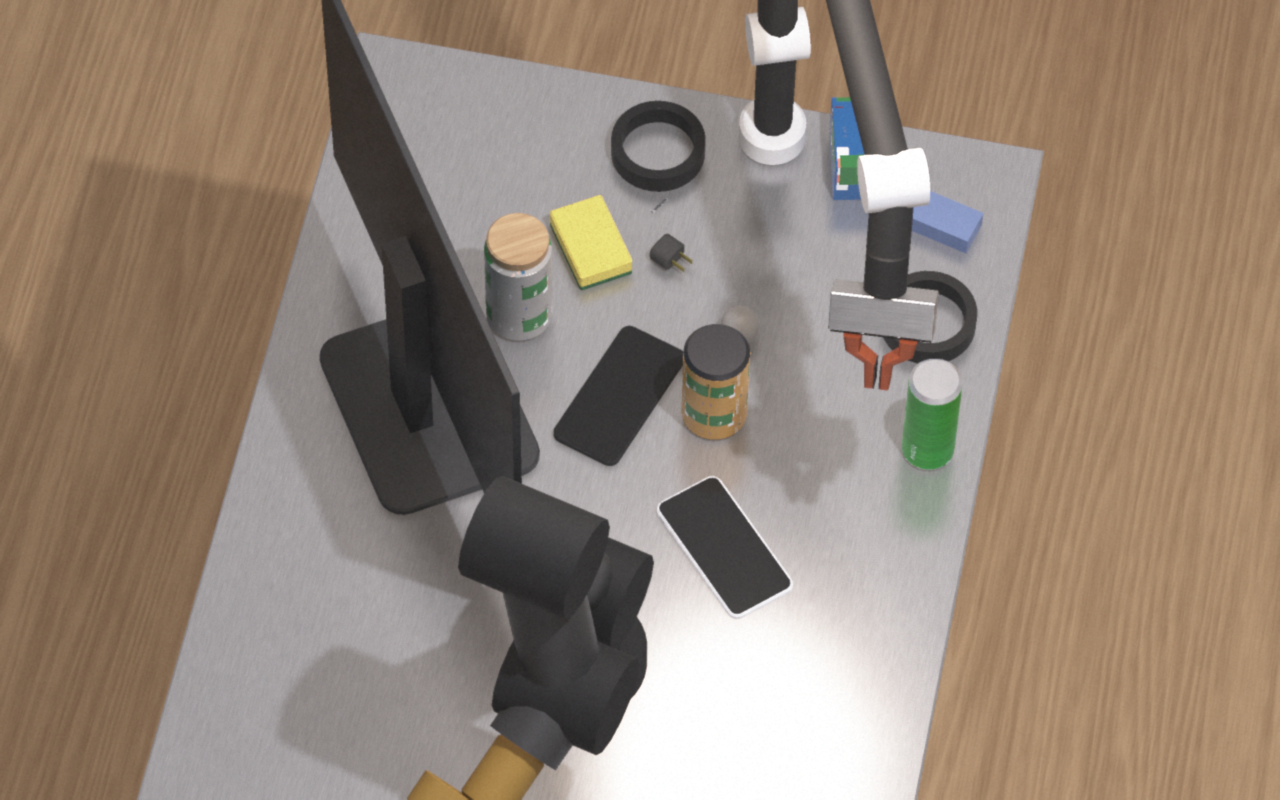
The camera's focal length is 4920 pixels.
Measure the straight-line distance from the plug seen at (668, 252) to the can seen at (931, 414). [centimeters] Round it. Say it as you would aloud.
thirty-seven centimetres
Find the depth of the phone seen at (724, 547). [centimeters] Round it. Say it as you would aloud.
four hundred eighty-seven centimetres
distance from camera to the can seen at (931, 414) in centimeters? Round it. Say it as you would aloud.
four hundred eighty-three centimetres
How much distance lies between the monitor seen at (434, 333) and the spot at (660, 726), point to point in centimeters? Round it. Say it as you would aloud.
forty-four centimetres
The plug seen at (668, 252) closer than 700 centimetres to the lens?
yep
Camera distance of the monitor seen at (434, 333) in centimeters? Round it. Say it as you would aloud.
four hundred seventy-six centimetres
